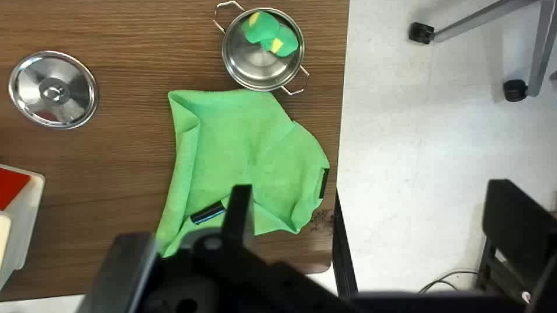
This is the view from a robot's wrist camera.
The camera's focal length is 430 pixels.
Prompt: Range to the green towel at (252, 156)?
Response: ~23.6 in.

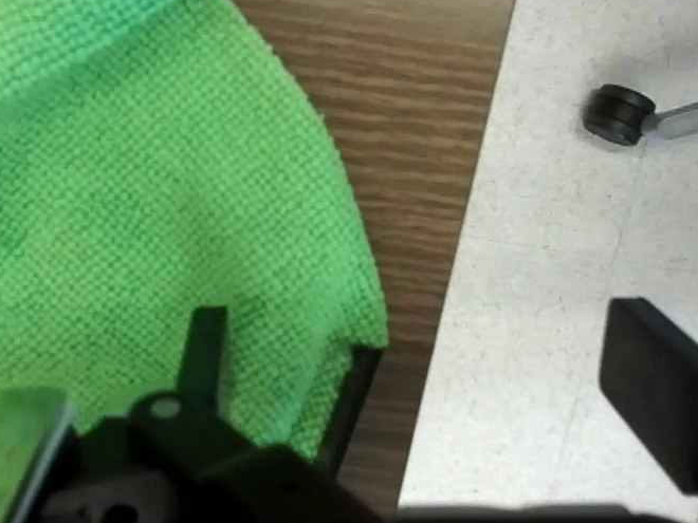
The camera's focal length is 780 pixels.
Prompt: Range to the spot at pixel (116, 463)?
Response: ~4.3 in.

